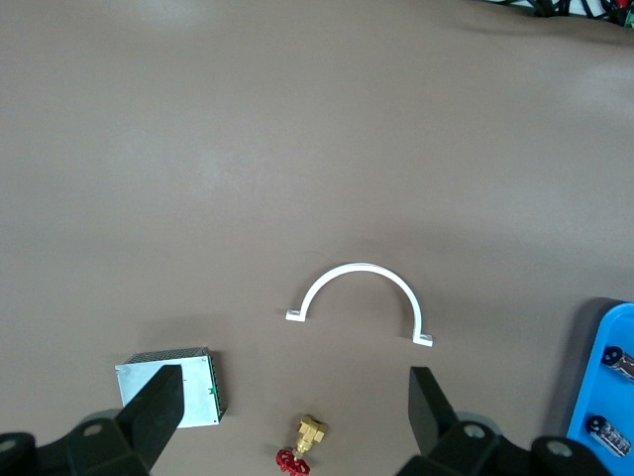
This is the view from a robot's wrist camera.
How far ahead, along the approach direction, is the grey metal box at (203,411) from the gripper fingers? 338 mm
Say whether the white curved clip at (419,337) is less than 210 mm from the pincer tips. No
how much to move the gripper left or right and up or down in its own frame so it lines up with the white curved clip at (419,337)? Right by 142 mm, down by 95 mm
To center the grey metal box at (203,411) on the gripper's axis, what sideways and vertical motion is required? Left by 149 mm, down by 197 mm
